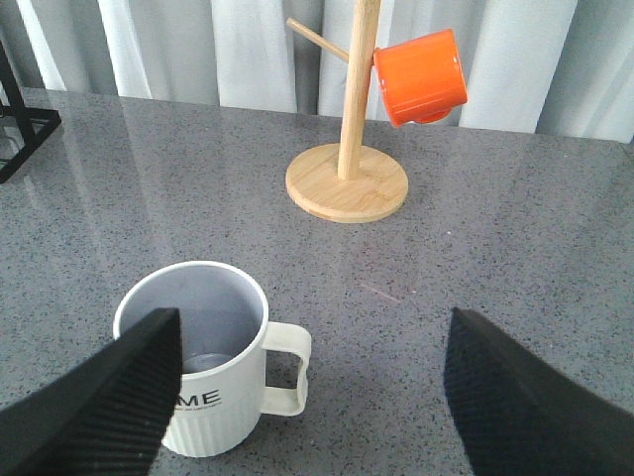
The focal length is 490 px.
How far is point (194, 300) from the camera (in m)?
0.315
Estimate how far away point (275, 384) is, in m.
0.348
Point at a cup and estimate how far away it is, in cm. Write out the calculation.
Position in the image: (228, 331)
Edges: (178, 262), (253, 427)
Apparent size = √((253 - 178)² + (427 - 262)²) = 181 px
Real size ≈ 11.6 cm
Distance from the camera = focal length · real size / apparent size = 490 · 11.6 / 181 = 31.4 cm
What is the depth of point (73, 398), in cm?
7.4
